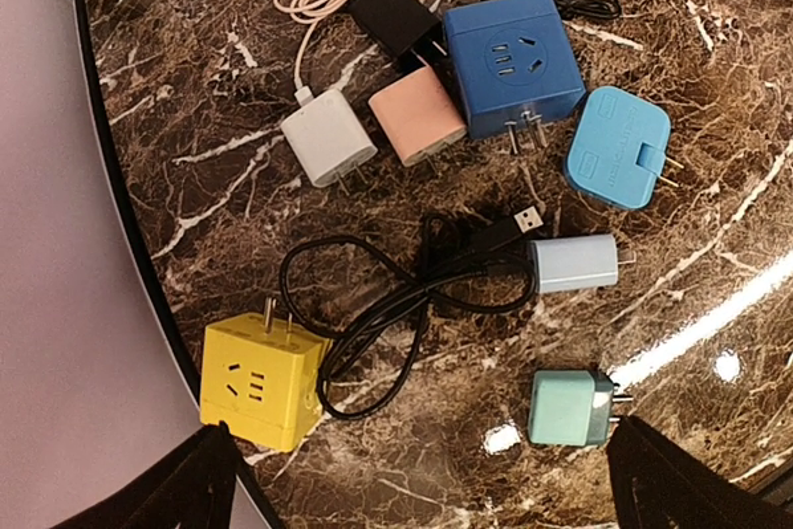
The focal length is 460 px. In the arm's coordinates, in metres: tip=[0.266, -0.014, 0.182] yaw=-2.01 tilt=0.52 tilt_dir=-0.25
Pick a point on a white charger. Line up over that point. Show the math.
White charger: at (570, 263)
Spot straight below the gripper: (453, 329)
Error right in the picture ≈ 0.061 m
Error up in the picture ≈ 0.039 m
Picture right, in the arm's axes = (cos(yaw), sin(yaw)) = (cos(-2.01), sin(-2.01)) = (-0.425, -0.905)
Picture up, in the arm's axes = (-sin(yaw), cos(yaw)) = (0.905, -0.425)
Move = error right × picture right + error up × picture up = 0.061 × (-0.425, -0.905) + 0.039 × (0.905, -0.425) = (0.009, -0.072) m
Goal = tip + move = (0.266, -0.014) + (0.009, -0.072) = (0.275, -0.086) m
Distance to move = √(0.009² + (-0.072)²) = 0.073 m
Lined up before moving (within 0.02 m)? 0.073 ≥ 0.02, so no
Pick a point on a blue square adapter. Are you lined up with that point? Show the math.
Blue square adapter: at (508, 44)
Spot straight below the gripper: (453, 329)
Error right in the picture ≈ 0.034 m
Error up in the picture ≈ 0.145 m
Picture right, in the arm's axes = (cos(yaw), sin(yaw)) = (cos(-2.01), sin(-2.01)) = (-0.425, -0.905)
Picture up, in the arm's axes = (-sin(yaw), cos(yaw)) = (0.905, -0.425)
Move = error right × picture right + error up × picture up = 0.034 × (-0.425, -0.905) + 0.145 × (0.905, -0.425) = (0.117, -0.092) m
Goal = tip + move = (0.266, -0.014) + (0.117, -0.092) = (0.383, -0.106) m
Distance to move = √(0.117² + (-0.092)²) = 0.149 m
Lined up (within 0.02 m)? 0.149 ≥ 0.02, so no
